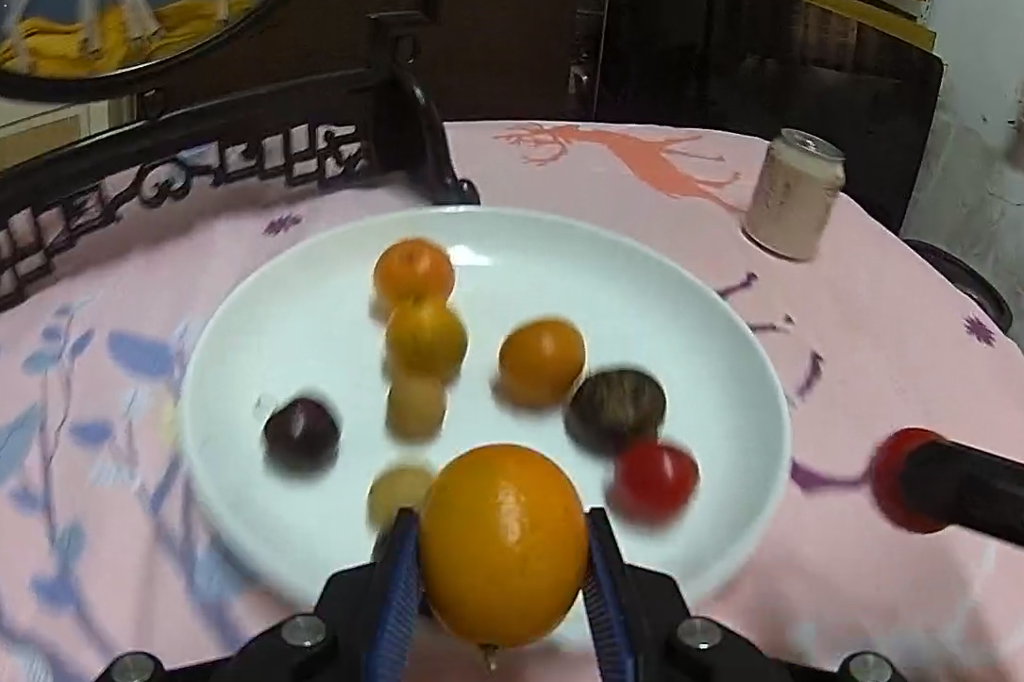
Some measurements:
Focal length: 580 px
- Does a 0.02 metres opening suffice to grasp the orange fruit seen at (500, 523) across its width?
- no
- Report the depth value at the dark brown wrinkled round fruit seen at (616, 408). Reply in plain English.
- Roughly 0.228 metres from the viewpoint.
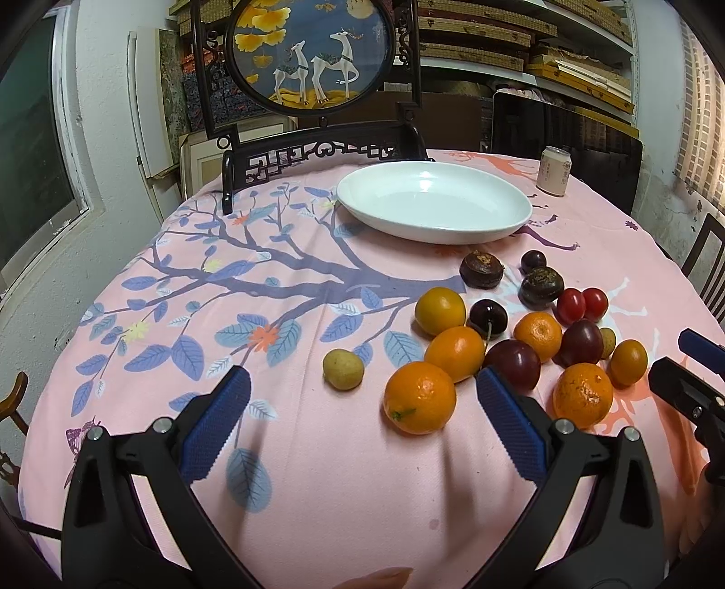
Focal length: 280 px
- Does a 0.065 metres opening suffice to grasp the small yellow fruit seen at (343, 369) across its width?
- yes
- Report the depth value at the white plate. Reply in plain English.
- Roughly 0.367 metres from the viewpoint.
